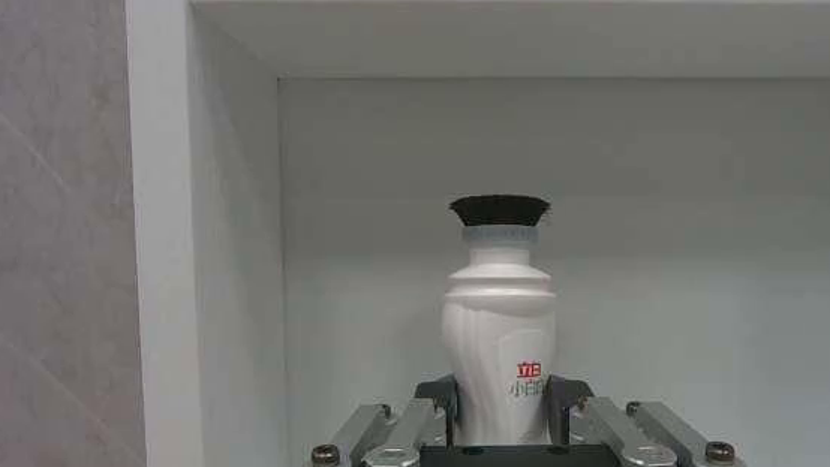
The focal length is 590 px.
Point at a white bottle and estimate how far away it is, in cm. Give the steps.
Pixel: (499, 336)
Edge pixels: (442, 320), (555, 320)
Span in the image = 555 - 442 = 113 px
Real span ≈ 3.8 cm
Distance from the camera = focal length × real span / span in the image = 590 × 3.8 / 113 = 19.8 cm
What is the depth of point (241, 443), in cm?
20.8
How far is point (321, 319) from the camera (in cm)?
26.9
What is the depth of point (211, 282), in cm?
18.4
